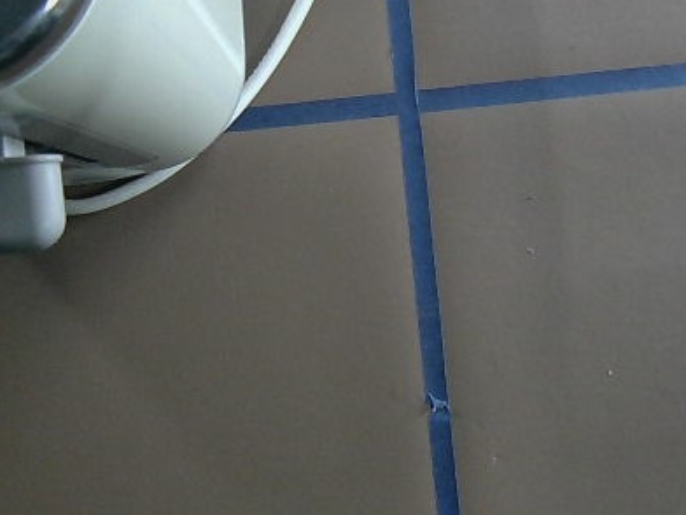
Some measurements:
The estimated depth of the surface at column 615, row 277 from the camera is 351 mm.
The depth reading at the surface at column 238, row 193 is 367 mm.
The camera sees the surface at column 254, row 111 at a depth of 367 mm.
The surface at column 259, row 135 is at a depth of 366 mm.
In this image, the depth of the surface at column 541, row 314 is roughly 354 mm.
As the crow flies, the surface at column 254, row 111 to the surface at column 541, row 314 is 155 mm.
